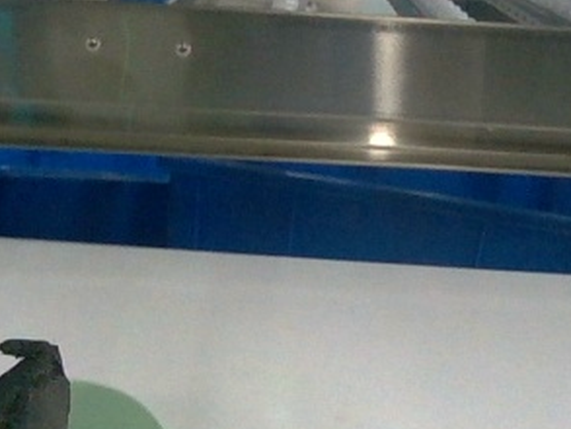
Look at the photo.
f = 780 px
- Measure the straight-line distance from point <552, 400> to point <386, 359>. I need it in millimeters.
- The direct distance between point <552, 400> and point <386, 359> works out to 103 mm.
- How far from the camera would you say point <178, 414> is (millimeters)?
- Point <178, 414> is at a depth of 444 mm.
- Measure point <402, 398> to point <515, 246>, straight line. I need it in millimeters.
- Measured point to point, point <402, 398> and point <515, 246> are 379 mm apart.
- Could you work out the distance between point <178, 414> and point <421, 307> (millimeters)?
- Taking depth into account, point <178, 414> and point <421, 307> are 188 mm apart.
